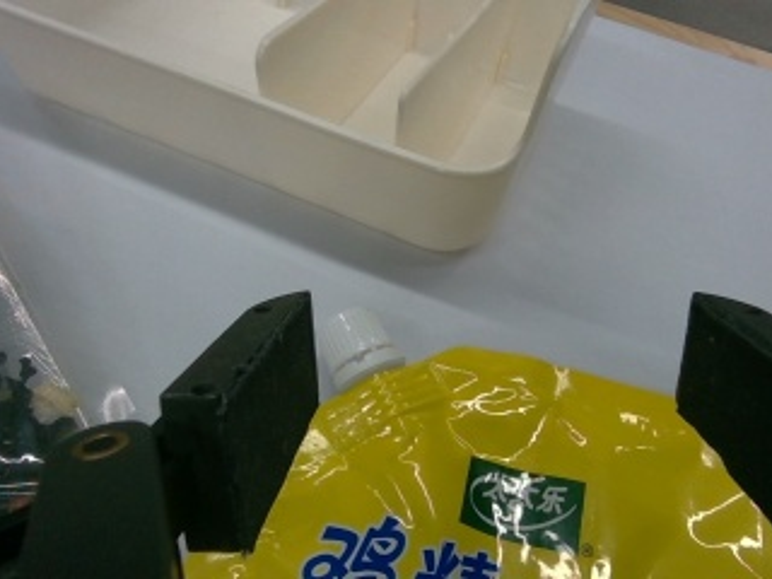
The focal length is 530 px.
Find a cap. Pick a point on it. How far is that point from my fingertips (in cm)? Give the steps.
Where the fingertips would meet: pixel (494, 319), depth ≈ 11.2 cm
Cap: pixel (355, 338), depth ≈ 14.9 cm
Forward = object depth - fingertip depth = 14.9 - 11.2 = 3.7 cm
Right of the fingertips ≈ -3.6 cm
Down from the fingertips ≈ 0.8 cm
Total distance = sqrt(forward^2 + right^2 + down^2) = sqrt(3.7^2 + (-3.6)^2 + 0.8^2) = 5.2 cm
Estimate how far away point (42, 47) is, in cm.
18.2
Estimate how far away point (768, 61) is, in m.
0.373
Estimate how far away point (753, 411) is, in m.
0.080
